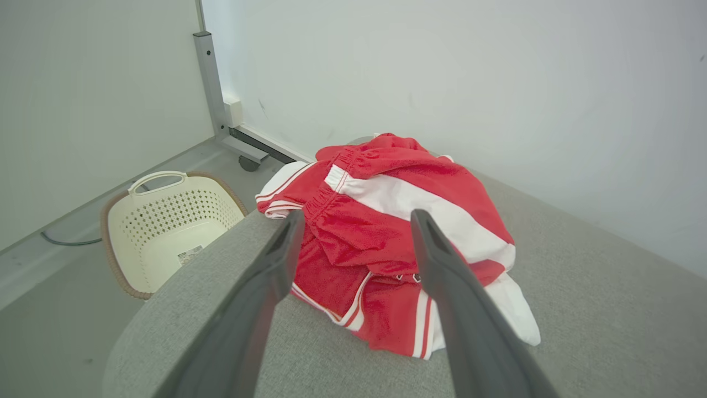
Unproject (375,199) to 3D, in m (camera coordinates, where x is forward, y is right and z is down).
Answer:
(0.267, 0.022, -0.011)

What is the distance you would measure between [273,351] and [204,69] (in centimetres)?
82.1

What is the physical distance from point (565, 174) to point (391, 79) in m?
0.414

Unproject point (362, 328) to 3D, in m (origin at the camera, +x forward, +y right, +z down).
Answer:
(0.217, 0.007, 0.096)

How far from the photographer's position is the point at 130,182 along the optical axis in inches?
27.45

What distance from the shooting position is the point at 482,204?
258mm

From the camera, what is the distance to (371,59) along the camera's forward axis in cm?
60.2

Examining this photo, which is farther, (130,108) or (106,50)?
(130,108)

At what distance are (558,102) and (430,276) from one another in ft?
1.840

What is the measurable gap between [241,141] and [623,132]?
0.990 m

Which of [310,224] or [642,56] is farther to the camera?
[642,56]

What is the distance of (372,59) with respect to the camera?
0.600 m

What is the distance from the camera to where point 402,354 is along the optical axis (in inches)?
8.81

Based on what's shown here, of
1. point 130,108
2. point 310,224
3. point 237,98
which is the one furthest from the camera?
point 237,98

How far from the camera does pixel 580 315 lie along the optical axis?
0.270m

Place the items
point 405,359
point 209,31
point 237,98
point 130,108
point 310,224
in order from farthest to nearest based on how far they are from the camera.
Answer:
point 237,98 > point 209,31 > point 130,108 > point 310,224 > point 405,359

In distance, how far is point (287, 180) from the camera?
0.333m

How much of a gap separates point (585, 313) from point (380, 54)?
1.913 feet

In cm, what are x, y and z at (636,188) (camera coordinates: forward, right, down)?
(46.9, 52.3, -4.2)

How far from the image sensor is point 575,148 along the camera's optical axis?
49.0 centimetres

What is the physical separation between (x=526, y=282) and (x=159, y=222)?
76.2cm

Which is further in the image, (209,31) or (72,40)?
(209,31)

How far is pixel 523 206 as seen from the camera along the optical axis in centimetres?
40.5
